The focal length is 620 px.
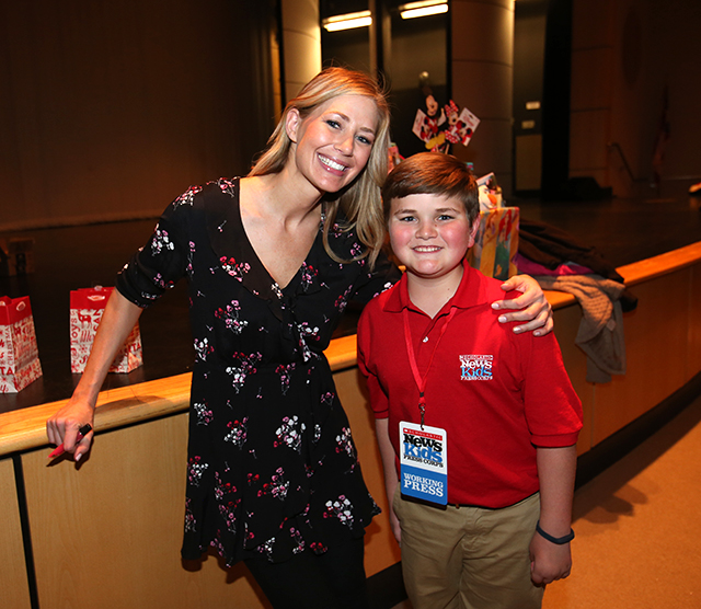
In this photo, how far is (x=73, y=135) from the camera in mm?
10703

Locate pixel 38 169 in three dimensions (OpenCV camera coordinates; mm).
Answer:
(-5175, -2246, 10297)

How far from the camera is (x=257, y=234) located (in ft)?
4.41

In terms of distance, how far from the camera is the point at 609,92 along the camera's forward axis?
11.9 metres

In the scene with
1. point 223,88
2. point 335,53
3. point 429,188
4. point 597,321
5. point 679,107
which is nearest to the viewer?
point 429,188

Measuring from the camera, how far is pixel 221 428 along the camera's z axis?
1.30 meters

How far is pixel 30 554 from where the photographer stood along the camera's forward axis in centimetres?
133

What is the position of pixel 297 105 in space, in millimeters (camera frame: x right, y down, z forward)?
(-117, -437, 1363)

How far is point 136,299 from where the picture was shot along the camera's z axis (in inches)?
51.8

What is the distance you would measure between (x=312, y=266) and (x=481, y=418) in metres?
0.49

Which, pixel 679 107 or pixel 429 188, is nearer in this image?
pixel 429 188

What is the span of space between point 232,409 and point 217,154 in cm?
1236

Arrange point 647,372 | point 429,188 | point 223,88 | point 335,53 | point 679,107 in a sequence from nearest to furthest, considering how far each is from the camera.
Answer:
point 429,188 < point 647,372 < point 335,53 < point 223,88 < point 679,107

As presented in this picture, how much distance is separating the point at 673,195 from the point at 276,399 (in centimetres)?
1122

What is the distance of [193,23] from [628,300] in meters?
11.6

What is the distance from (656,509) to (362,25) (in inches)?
347

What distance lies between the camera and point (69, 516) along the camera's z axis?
54.3 inches

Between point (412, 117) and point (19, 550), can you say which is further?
point (412, 117)

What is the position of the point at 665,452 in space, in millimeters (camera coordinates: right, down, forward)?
(1607, 757, 3164)

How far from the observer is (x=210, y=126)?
12656 mm

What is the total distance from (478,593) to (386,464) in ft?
1.14

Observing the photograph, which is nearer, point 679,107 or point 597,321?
point 597,321

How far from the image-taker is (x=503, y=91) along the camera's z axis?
1020 centimetres
